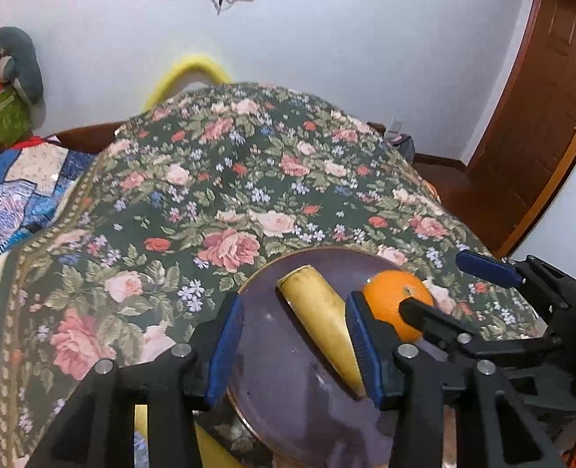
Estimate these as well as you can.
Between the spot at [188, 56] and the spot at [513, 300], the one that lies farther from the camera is the spot at [188, 56].
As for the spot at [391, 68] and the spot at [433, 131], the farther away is the spot at [433, 131].
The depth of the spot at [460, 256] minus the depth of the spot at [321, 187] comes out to -195 mm.
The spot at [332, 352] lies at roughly 177 mm from the camera.
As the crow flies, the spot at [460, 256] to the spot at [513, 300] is 228 mm.
